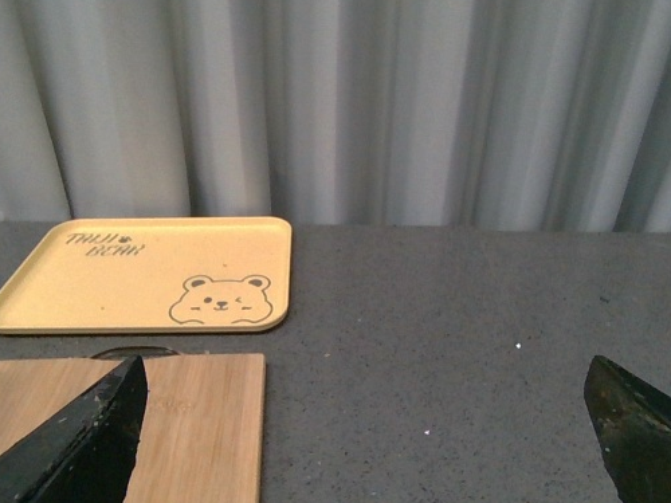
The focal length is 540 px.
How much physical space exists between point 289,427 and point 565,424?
22.3 centimetres

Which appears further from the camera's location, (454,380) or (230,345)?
(230,345)

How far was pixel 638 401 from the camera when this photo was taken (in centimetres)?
8.7

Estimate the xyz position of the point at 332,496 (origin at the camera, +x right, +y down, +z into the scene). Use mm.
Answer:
(-3, 173, 375)

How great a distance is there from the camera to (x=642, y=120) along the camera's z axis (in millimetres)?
655

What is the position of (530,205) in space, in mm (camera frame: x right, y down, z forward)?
(260, -61, 724)

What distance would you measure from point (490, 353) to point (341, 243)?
9.93 inches

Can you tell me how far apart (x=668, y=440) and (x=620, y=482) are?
15 mm

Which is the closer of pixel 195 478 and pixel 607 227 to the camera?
pixel 195 478

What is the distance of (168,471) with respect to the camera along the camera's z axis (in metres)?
0.369

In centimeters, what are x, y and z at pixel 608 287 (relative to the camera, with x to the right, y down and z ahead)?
(30.8, 4.1, 61.6)

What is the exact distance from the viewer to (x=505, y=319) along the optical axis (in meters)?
0.556

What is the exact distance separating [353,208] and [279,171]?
11.4 cm

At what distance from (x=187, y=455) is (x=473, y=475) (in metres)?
0.208

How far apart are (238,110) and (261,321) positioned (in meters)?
0.274

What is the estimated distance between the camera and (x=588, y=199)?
724 millimetres

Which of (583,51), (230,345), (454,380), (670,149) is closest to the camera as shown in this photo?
(454,380)

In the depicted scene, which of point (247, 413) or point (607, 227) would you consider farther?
point (607, 227)

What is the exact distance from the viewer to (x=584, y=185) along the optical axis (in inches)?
28.53

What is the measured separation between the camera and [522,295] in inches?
23.51

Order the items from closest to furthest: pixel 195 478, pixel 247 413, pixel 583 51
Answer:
pixel 195 478 → pixel 247 413 → pixel 583 51

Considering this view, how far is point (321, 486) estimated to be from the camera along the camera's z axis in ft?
1.252

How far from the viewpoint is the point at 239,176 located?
69.7cm
